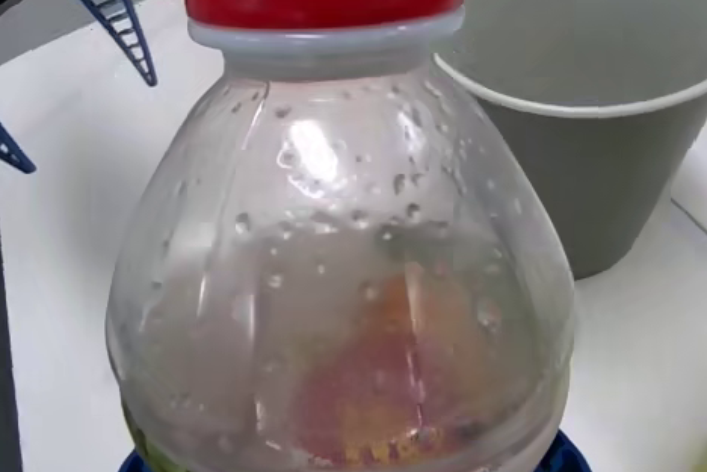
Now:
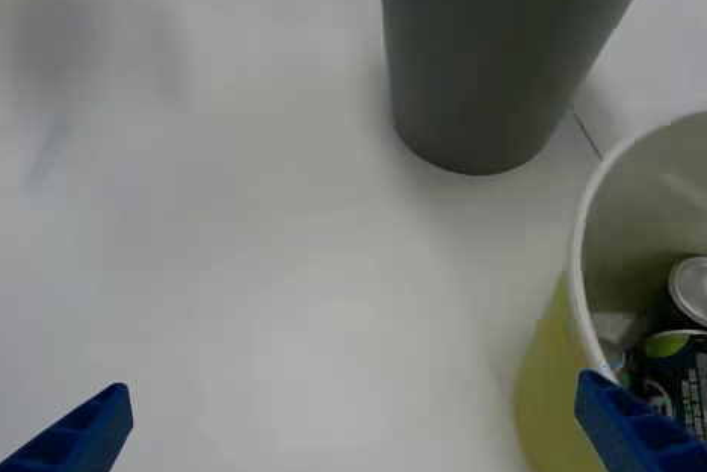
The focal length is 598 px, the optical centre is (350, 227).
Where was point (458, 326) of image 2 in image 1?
[606, 459]
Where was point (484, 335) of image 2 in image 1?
[638, 465]
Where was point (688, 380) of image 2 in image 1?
out of view
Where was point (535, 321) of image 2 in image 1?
[691, 438]
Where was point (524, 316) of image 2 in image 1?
[678, 434]
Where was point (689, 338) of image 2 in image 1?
out of view
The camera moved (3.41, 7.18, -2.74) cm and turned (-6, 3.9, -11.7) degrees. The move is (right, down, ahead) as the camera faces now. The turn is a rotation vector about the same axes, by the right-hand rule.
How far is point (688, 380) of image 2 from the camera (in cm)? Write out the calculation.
Same point in image 1: out of view, so can't triangulate
Depth by eye: about 34.0 cm
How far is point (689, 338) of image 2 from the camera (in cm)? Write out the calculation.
Same point in image 1: out of view, so can't triangulate
Depth by eye: about 35.2 cm
